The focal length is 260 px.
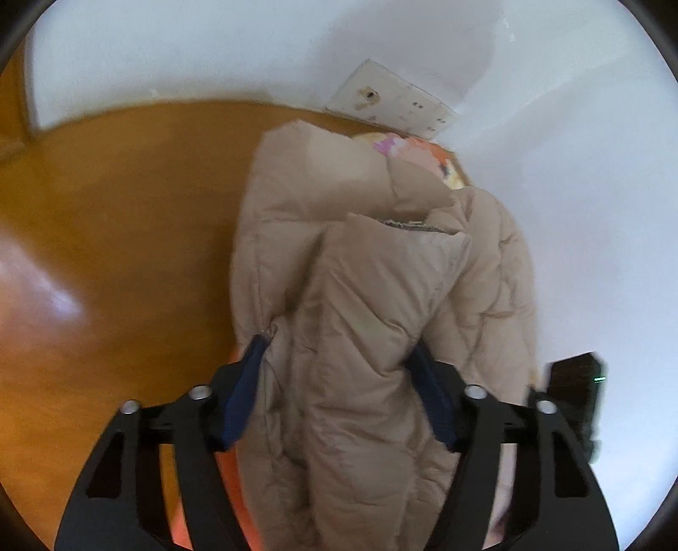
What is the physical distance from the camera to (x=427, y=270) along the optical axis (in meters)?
0.088

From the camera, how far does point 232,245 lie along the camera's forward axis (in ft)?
0.528

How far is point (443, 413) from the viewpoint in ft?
0.224

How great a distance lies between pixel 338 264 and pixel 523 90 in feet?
1.768

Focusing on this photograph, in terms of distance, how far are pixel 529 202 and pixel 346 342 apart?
0.579 metres

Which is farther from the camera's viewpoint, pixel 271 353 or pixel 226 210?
pixel 226 210

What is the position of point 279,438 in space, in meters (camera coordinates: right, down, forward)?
(-0.023, 0.066, 0.093)

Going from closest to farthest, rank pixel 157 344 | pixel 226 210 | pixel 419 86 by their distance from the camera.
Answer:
pixel 157 344 → pixel 226 210 → pixel 419 86

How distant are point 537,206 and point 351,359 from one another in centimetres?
58.2

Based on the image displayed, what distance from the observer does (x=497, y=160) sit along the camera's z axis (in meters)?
0.464

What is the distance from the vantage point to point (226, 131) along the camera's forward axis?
183 millimetres

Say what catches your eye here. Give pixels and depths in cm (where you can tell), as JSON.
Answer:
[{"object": "wooden floor", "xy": [106, 254]}, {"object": "beige quilted puffer jacket", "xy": [382, 288], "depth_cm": 8.8}]

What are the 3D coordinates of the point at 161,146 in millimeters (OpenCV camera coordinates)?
(-128, -97, 144)

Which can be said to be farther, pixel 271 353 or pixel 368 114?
pixel 368 114

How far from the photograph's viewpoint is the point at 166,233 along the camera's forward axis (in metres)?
0.135

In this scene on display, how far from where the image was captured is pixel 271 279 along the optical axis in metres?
0.103

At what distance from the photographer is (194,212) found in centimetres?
15.0

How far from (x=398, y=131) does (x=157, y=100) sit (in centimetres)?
33.8
